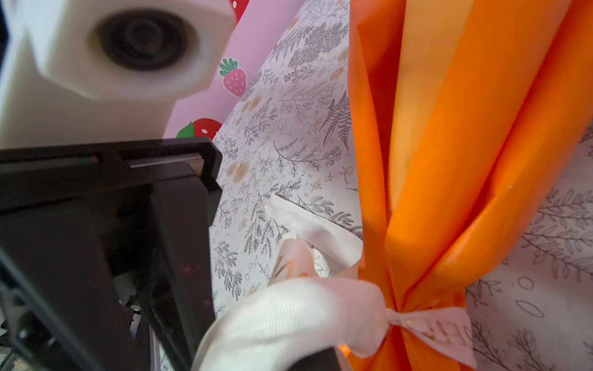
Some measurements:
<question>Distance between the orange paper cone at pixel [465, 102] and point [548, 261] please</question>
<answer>10.4 cm.</answer>
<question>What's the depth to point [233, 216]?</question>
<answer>39.0 cm.</answer>
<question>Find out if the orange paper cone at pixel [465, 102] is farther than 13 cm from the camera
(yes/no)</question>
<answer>No.</answer>
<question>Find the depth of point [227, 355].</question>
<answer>7.9 cm.</answer>
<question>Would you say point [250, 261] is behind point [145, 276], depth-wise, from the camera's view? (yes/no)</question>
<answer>Yes.</answer>
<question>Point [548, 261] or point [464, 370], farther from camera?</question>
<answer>Point [548, 261].</answer>
